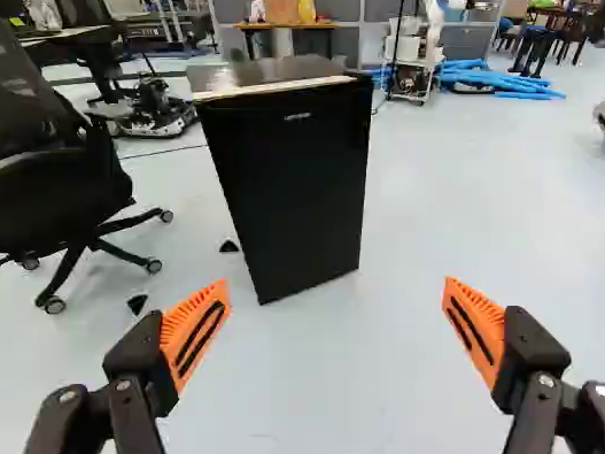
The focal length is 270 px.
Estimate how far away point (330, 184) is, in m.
0.870
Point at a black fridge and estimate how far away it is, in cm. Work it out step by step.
Location: (289, 191)
Endpoints: (227, 204), (365, 172)
Span in the image = sqrt((365 - 227)^2 + (204 - 172)^2) = 142 px
True span: about 43.7 cm
Distance from the camera = focal length * true span / span in the image = 270 * 43.7 / 142 = 83.1 cm
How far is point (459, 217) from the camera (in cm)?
151.7
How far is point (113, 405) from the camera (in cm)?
9.6
